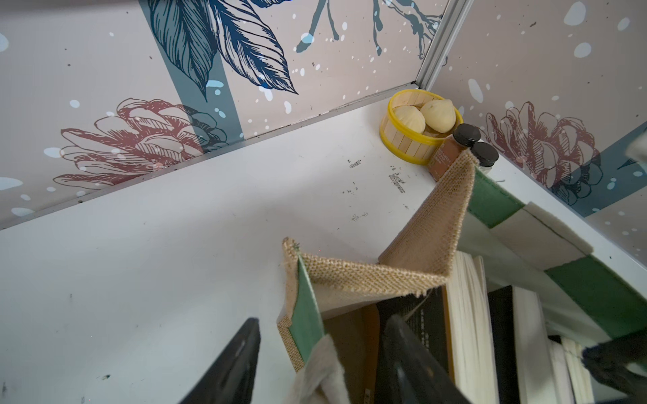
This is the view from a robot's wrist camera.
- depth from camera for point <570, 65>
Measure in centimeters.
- 44.3 centimeters.
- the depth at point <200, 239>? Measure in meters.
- 0.354 meters.
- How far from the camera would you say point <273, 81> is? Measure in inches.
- 18.2 inches.
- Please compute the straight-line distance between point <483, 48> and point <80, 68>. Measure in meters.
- 0.782 meters.
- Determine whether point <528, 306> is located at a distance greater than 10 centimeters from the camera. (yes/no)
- Yes.
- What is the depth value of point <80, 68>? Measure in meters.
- 0.299 meters.
